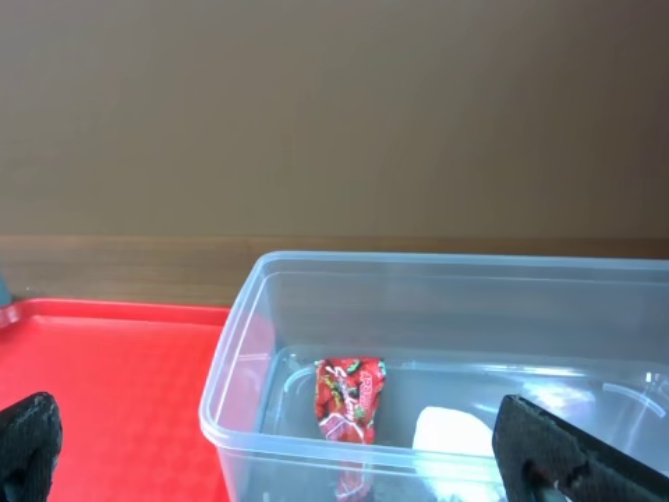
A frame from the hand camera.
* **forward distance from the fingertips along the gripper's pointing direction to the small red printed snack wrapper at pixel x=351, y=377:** 21 cm.
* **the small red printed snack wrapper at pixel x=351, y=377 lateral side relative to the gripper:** Right.
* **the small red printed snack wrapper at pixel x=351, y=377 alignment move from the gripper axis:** 6 cm right, 16 cm down.
